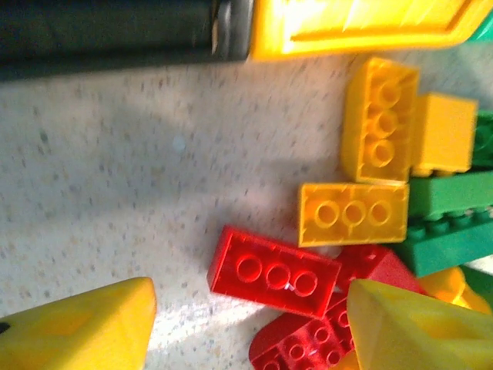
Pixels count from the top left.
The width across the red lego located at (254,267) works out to 3 centimeters.
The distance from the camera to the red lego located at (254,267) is 15 centimeters.
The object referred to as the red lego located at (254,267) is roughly 7 centimeters long.
